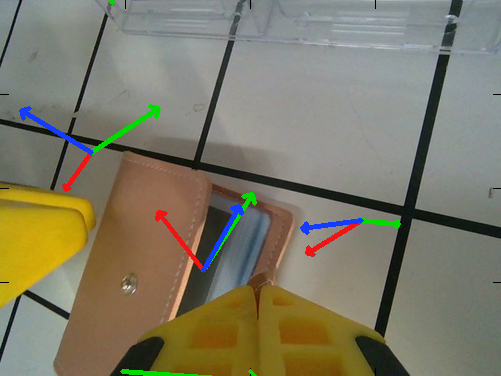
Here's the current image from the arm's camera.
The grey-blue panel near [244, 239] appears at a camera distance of 13.4 centimetres.
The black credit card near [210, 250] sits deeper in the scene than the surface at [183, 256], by 2.7 centimetres.
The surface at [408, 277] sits 11.5 centimetres from the camera.
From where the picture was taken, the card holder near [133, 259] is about 12.5 centimetres away.
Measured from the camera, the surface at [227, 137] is 15.4 centimetres away.
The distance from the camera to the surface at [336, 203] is 12.9 centimetres.
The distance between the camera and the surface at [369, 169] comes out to 12.7 centimetres.
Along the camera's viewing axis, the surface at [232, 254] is 13.5 centimetres out.
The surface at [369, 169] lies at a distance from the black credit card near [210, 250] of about 7.6 centimetres.
